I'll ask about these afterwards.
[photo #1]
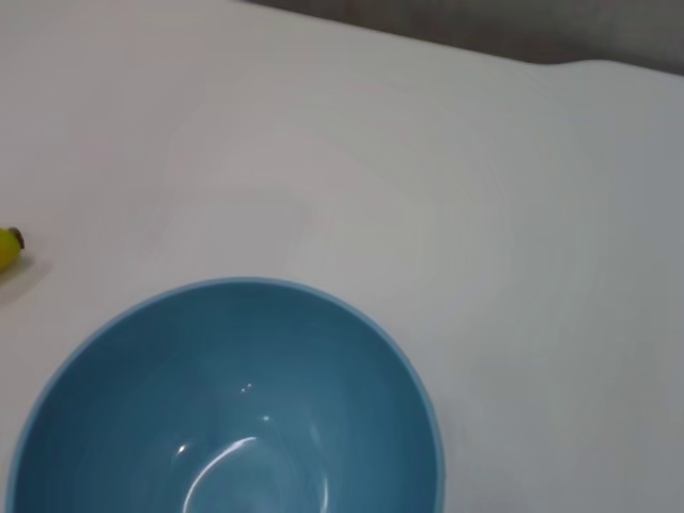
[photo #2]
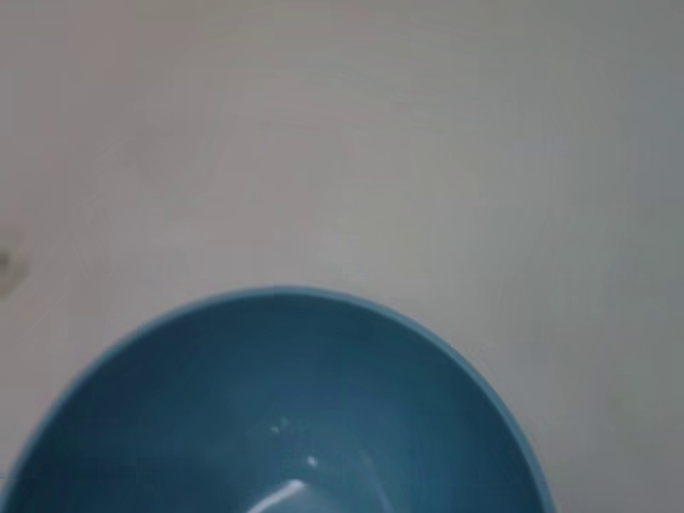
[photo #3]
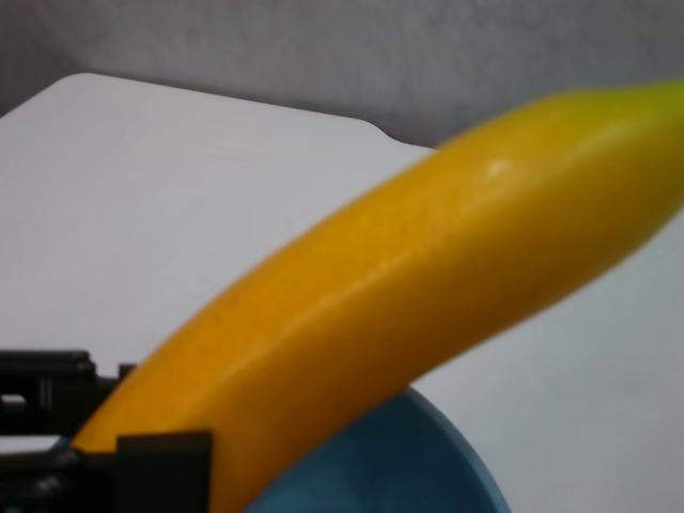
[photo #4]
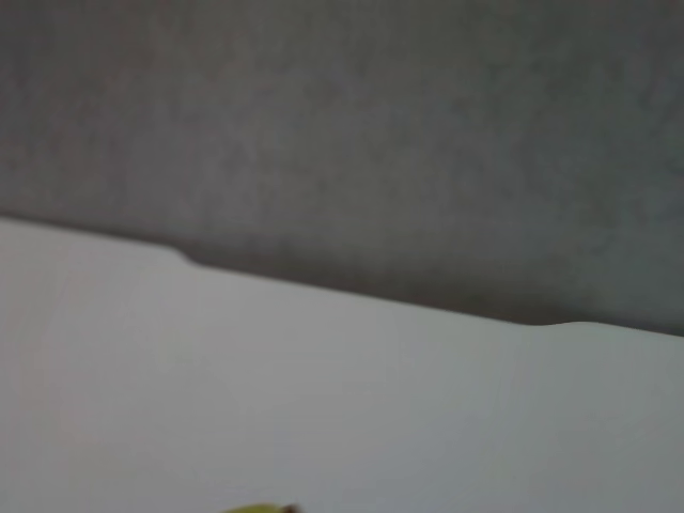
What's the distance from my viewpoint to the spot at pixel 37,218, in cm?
71.0

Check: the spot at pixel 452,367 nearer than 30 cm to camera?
Nope

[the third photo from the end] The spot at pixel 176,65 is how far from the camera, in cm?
36.1

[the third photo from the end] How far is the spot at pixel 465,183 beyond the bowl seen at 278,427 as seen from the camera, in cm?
6.0

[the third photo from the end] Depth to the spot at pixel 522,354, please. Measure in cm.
26.2

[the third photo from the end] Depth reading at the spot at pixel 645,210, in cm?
29.9

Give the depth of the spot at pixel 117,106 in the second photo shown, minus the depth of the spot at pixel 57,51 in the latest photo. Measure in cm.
-25.6

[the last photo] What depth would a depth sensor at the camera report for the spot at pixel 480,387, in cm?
45.8

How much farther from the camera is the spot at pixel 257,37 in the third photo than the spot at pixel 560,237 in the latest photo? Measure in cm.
8.3

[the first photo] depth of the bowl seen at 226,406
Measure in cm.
29.7

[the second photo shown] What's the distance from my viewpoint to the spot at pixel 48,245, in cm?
29.8

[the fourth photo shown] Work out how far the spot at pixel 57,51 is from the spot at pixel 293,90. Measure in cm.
23.5

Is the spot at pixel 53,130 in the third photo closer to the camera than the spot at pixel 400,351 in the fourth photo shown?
Nope

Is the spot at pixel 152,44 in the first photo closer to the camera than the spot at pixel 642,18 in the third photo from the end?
Nope

